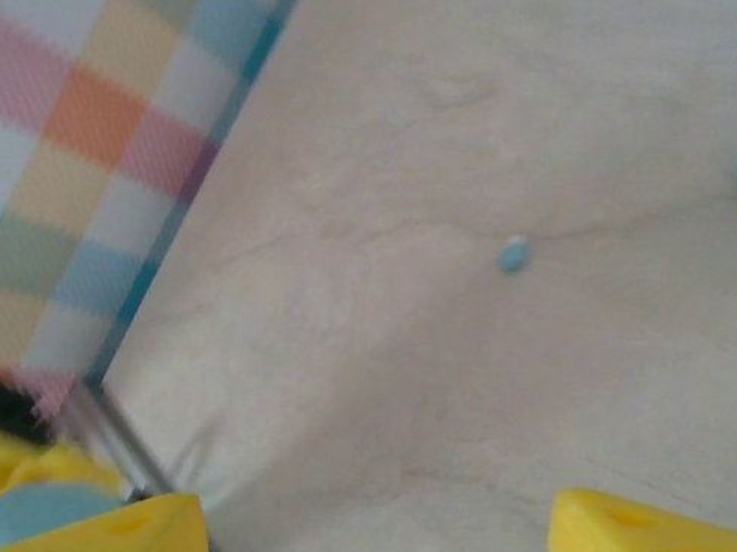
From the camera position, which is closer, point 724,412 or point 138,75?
point 724,412

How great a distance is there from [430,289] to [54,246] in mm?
460

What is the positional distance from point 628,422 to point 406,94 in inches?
13.41

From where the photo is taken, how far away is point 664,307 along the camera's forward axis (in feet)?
1.179

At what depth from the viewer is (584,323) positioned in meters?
0.385

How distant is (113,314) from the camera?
753mm

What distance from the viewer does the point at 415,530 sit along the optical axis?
41.3 centimetres

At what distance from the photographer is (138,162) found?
0.702m

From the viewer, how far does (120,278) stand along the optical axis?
2.434 ft

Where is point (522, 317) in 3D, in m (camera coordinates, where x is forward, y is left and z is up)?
(0.413, -0.108, -0.030)

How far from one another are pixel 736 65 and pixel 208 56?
1.823 feet

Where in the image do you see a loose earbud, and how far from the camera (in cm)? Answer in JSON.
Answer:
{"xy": [514, 255], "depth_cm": 42.0}

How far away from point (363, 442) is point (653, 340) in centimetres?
22.6

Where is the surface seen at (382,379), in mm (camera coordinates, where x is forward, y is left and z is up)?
(468, -11, -83)

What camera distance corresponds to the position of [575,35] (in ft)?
1.492

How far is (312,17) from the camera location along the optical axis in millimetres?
666

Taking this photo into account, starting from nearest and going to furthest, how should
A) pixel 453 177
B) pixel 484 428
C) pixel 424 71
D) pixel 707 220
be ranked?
pixel 707 220
pixel 484 428
pixel 453 177
pixel 424 71

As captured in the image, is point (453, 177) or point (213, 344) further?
point (213, 344)
